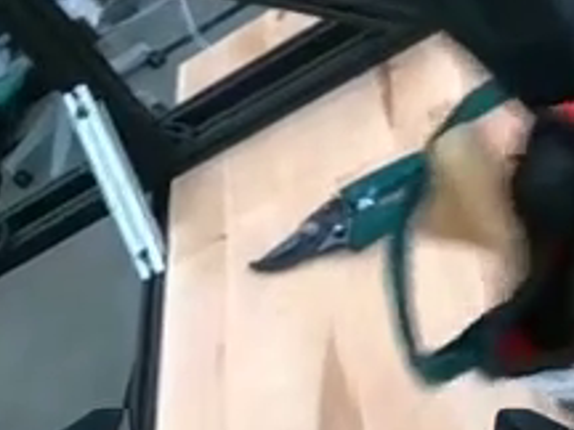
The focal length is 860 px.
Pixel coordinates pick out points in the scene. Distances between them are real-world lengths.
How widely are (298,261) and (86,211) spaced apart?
24.6 centimetres

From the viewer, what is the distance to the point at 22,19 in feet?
1.973

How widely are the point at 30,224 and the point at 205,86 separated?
7.59 inches

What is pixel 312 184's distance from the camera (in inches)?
22.93

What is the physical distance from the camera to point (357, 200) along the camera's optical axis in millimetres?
530

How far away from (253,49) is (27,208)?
24.2 centimetres

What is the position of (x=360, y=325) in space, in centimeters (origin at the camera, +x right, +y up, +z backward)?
(3.9, -6.1, -47.0)

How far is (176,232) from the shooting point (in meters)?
0.633

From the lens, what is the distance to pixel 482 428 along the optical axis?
0.383 m

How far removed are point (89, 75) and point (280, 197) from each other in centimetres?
17.1

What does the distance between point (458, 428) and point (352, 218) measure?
168 millimetres

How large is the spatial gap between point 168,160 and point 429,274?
0.933 feet

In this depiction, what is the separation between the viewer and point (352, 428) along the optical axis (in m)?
0.421

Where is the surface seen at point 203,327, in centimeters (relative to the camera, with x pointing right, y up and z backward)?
(-5.3, -7.2, -54.0)

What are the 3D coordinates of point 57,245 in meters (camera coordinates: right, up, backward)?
(-0.197, -0.027, -0.730)

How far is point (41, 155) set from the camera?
2.949 metres

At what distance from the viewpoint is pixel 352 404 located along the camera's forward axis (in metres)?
0.432

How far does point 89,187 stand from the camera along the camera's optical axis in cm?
73.2
